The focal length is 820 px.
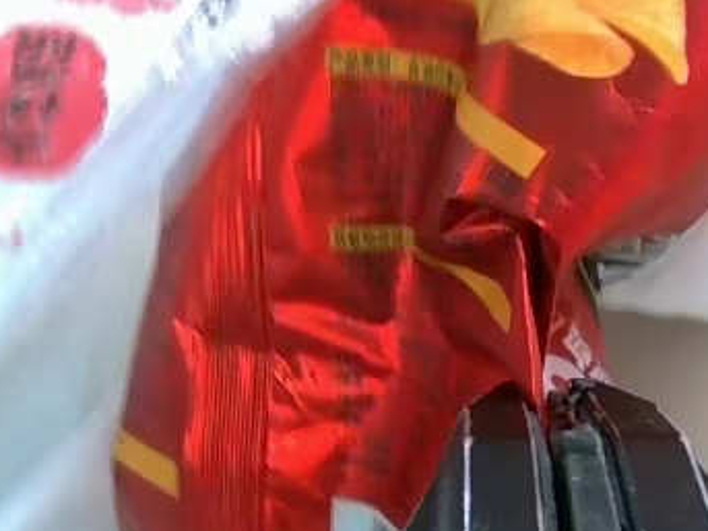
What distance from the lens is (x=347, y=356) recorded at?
117mm

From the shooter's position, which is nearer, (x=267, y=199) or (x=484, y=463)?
(x=484, y=463)

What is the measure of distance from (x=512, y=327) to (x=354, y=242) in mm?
33

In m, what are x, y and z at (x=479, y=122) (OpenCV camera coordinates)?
(0.015, -0.016, 0.095)

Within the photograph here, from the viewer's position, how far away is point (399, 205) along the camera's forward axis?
0.368 ft

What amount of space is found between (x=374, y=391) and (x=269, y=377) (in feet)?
0.053

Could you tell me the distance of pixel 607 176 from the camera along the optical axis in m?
0.091

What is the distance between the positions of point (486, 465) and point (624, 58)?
0.159 ft

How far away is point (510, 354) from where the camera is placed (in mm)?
92

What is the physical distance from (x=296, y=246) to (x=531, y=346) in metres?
0.043

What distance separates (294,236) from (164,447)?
38mm

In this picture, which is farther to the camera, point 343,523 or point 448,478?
point 343,523

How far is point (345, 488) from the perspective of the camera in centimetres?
11.4

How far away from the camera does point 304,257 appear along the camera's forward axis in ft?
0.391

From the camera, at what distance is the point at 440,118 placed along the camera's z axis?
0.356 feet

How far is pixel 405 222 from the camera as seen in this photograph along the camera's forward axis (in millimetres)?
112

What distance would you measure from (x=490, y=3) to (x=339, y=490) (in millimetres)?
67

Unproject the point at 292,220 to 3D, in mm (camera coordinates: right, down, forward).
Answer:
(-8, -6, 119)

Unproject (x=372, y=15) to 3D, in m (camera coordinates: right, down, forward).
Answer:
(0.003, -0.035, 0.119)

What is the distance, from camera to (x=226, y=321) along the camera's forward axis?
0.123 m
